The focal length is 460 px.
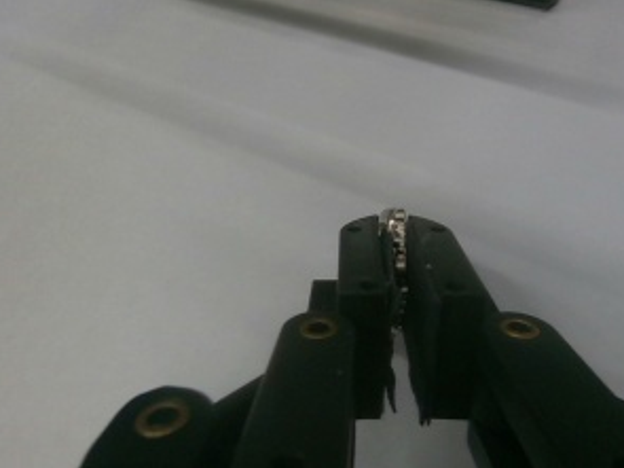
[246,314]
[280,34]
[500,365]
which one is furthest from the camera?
[280,34]

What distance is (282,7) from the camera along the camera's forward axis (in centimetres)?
21.4

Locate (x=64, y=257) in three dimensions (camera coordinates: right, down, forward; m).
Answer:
(-0.083, 0.008, 0.162)

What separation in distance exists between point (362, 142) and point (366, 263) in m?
0.087

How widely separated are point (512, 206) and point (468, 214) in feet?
0.047

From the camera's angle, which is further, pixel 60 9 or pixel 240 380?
pixel 60 9

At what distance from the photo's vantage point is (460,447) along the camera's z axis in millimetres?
111

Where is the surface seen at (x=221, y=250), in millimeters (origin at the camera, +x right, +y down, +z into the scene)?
(-29, 5, 152)

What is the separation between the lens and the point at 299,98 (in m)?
0.181

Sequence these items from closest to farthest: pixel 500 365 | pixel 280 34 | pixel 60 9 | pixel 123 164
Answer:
pixel 500 365, pixel 123 164, pixel 280 34, pixel 60 9

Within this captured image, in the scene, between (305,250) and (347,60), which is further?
(347,60)

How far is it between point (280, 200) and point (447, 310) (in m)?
0.094

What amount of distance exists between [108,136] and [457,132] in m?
0.135

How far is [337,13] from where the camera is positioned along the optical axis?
20.5cm

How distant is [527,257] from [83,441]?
13.5 cm

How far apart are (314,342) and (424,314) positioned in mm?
22

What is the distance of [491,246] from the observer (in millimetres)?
135

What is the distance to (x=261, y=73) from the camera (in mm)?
193

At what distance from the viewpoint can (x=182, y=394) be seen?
62mm

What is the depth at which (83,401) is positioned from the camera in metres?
0.135

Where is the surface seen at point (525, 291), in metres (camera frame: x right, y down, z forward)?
(0.061, 0.016, 0.126)

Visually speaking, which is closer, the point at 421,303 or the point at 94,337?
the point at 421,303

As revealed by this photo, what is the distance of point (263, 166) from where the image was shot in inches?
6.57
